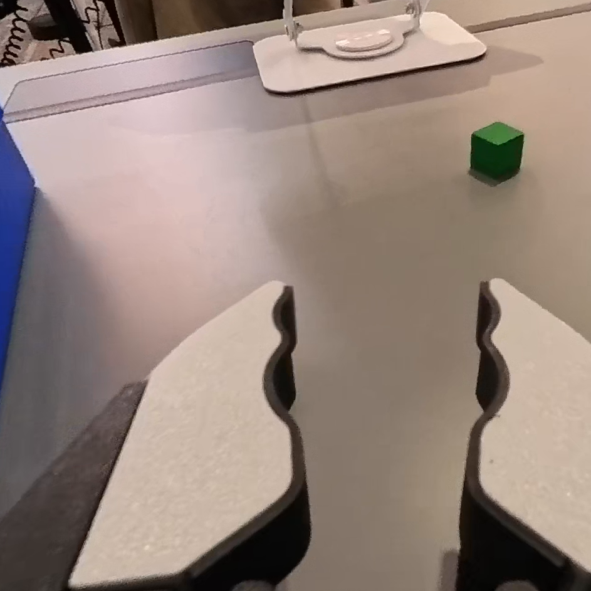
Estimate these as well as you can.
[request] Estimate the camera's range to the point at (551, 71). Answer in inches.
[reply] 17.2 inches
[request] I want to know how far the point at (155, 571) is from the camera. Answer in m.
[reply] 0.064 metres
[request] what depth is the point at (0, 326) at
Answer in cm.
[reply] 29.7 centimetres
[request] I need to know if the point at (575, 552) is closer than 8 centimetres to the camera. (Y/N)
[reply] Y
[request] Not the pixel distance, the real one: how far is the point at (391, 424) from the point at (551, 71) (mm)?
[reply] 399 millimetres
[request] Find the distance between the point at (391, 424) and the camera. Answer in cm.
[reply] 20.8 centimetres
